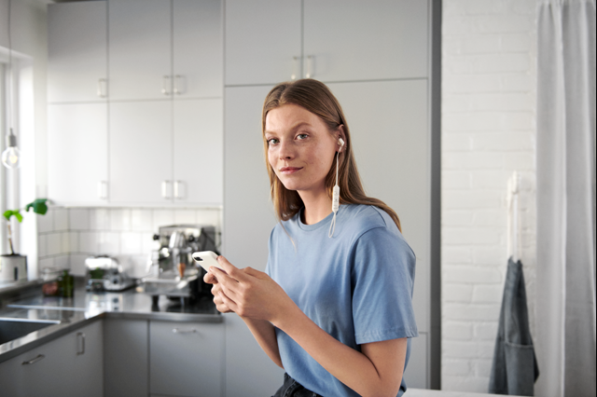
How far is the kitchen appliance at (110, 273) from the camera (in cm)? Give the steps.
Edge pixels: (86, 279), (135, 279)
Real size ≈ 33.9 cm
Size in pixels = 135 - 86 = 49 px
Focal length ≈ 400 px
Depth = focal length · real size / size in pixels = 400 · 33.9 / 49 = 276.7 cm
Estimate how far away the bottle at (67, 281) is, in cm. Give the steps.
Edge pixels: (67, 269), (66, 297)
Real size ≈ 18.6 cm
Size in pixels = √((67 - 66)² + (297 - 269)²) = 28 px
Depth = focal length · real size / size in pixels = 400 · 18.6 / 28 = 265.7 cm
